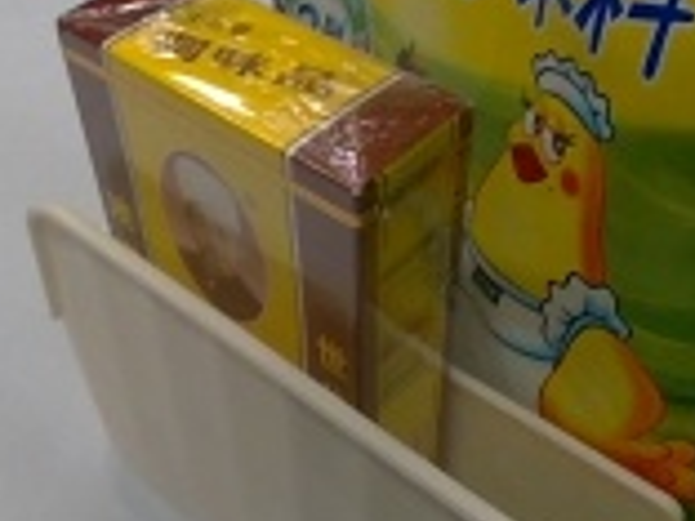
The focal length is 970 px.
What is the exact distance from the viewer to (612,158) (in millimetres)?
139

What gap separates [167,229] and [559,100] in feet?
0.212

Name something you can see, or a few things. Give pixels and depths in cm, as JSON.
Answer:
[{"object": "yellow seasoning pouch", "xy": [590, 28], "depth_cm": 13.5}, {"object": "small yellow-brown box", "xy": [278, 184], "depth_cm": 13.2}]

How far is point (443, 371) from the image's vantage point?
166 mm

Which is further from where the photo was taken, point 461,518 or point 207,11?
point 207,11

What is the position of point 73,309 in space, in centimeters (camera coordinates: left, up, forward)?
(5.1, -0.9, 17.8)

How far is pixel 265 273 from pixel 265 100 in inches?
1.06

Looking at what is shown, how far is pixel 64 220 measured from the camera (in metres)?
0.155

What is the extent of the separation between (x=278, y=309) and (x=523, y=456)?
53mm

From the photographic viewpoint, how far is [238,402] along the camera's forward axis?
15.3 cm

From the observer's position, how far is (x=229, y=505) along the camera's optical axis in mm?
193

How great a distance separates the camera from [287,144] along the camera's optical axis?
0.127m

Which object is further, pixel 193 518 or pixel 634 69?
pixel 193 518

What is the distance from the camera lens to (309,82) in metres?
0.136

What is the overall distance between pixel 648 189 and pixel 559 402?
4.6 cm

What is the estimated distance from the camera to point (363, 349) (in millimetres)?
141

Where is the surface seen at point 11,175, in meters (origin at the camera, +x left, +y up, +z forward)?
(0.105, 0.027, 0.299)

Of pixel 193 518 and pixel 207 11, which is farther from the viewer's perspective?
pixel 193 518
